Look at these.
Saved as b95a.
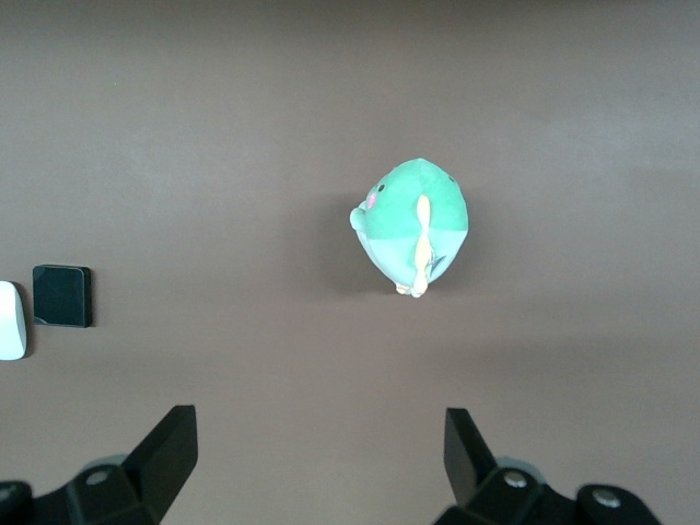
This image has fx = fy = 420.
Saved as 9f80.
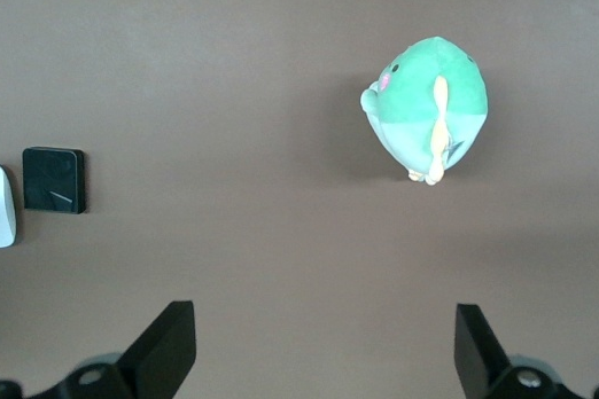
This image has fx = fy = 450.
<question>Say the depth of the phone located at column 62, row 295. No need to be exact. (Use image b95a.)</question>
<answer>578 mm</answer>
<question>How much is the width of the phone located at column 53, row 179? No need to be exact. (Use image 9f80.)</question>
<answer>79 mm</answer>
